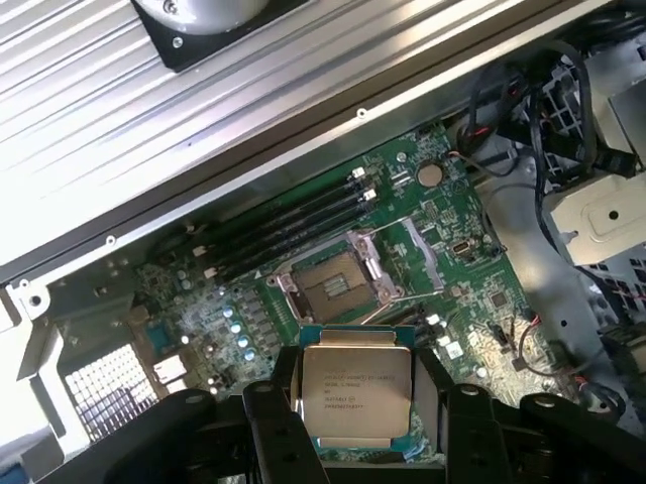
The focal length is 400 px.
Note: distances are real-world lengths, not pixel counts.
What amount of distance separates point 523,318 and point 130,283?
321 mm

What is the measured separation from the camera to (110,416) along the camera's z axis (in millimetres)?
256

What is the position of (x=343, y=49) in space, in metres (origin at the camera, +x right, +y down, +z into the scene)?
(0.019, -0.179, 0.358)

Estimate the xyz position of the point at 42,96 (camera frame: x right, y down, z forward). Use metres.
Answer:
(-0.265, -0.143, 0.372)

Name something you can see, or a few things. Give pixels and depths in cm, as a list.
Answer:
- cpu cover (431, 266): 33.9 cm

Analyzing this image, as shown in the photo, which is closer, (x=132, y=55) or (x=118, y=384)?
(x=118, y=384)

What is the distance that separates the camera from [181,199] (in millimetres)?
190

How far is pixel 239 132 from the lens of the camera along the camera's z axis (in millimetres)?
367

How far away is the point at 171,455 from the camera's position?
0.088m

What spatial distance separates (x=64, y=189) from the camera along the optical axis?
37.7 centimetres

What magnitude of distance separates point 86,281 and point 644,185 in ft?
1.176

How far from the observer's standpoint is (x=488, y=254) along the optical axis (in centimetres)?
33.5

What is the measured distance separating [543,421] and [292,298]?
25.9 centimetres

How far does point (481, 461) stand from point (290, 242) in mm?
277

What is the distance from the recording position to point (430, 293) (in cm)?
33.8

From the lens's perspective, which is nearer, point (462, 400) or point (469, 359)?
point (462, 400)

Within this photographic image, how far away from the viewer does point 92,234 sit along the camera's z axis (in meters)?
0.192

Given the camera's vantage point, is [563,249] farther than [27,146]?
No
